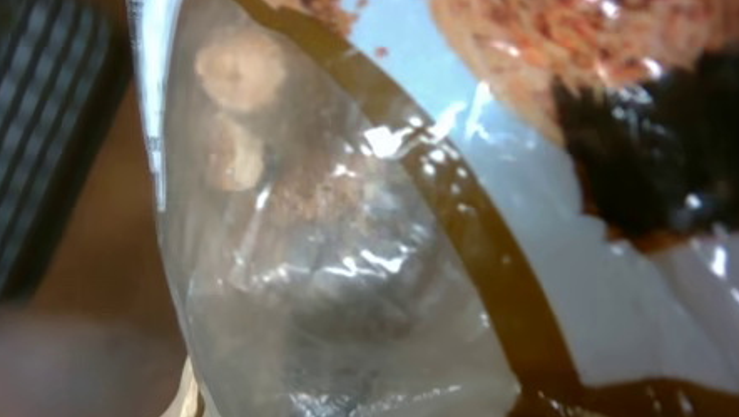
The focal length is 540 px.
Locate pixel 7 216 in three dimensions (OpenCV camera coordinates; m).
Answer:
(-0.359, 0.008, 0.508)

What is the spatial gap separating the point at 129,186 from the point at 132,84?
0.122 m

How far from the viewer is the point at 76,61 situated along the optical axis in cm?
52.2

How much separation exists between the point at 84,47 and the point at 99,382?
0.329 metres

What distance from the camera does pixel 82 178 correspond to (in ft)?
1.885

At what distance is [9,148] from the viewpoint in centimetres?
48.9

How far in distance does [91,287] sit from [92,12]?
0.895ft

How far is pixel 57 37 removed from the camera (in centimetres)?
49.7

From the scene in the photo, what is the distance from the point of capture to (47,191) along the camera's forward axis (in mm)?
539

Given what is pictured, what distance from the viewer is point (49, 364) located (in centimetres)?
52.8

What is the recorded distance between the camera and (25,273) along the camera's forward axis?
549mm

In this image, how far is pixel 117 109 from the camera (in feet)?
1.914

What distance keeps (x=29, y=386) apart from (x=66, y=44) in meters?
0.353

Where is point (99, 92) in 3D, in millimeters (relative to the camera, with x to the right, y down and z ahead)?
(-285, -122, 557)

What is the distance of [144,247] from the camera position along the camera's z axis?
508 mm

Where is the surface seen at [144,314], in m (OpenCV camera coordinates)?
(-0.209, 0.098, 0.485)
